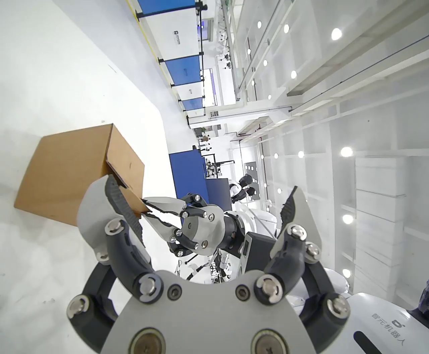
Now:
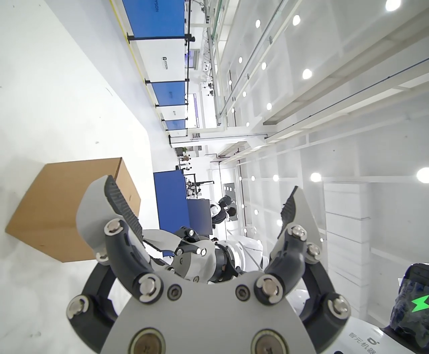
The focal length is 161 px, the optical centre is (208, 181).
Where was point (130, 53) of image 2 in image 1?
[141, 32]
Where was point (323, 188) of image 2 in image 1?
[355, 164]
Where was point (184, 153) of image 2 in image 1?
[203, 133]
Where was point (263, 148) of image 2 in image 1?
[288, 122]
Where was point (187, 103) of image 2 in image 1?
[203, 79]
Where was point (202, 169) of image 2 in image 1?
[222, 149]
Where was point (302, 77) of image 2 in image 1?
[331, 38]
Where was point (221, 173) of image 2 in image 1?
[242, 152]
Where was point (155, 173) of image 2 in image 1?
[170, 154]
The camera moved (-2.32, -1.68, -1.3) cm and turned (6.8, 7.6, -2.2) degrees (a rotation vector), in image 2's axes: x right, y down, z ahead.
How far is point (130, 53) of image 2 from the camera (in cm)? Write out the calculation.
Match in image 1: (141, 32)
Lens distortion: too large to triangulate
Estimated depth ≈ 286.3 cm
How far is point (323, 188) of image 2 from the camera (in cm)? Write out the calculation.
Match in image 1: (355, 164)
Lens distortion: too large to triangulate
Estimated depth ≈ 505.7 cm
